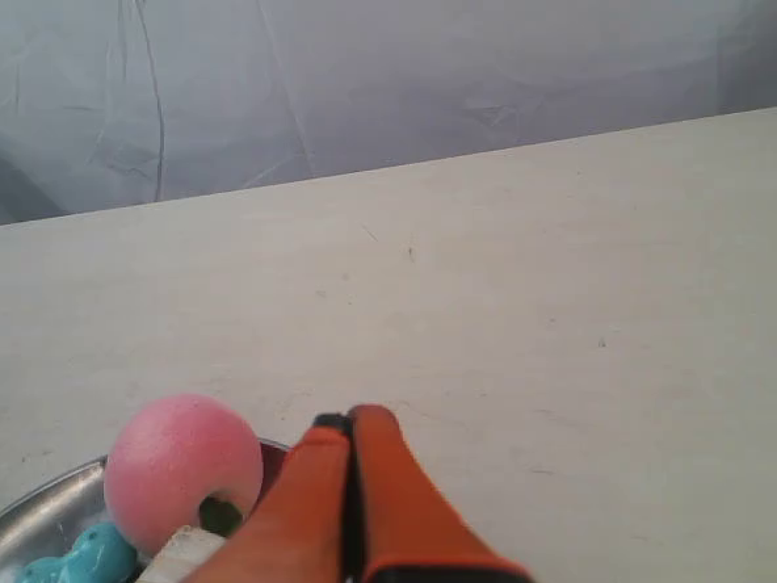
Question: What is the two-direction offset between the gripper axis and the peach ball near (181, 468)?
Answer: Move the gripper 7.6 centimetres left and 10.6 centimetres down.

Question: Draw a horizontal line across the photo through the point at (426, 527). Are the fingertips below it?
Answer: No.

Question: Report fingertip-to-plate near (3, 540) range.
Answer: The plate near (3, 540) is 33.0 centimetres away.

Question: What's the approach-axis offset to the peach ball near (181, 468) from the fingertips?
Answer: About 14.6 centimetres along the axis.

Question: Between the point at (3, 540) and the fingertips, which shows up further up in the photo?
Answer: The fingertips are further up in the photo.

